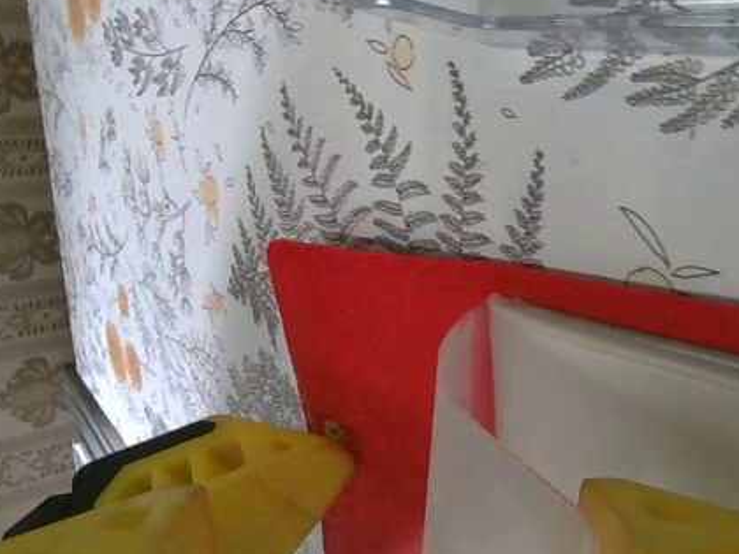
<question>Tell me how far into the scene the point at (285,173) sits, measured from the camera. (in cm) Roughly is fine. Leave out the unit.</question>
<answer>20</answer>
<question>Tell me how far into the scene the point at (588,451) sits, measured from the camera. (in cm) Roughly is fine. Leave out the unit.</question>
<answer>11</answer>
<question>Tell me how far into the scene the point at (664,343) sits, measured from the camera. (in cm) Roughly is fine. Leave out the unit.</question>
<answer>10</answer>
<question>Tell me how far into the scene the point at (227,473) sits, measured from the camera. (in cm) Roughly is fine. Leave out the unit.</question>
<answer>17</answer>
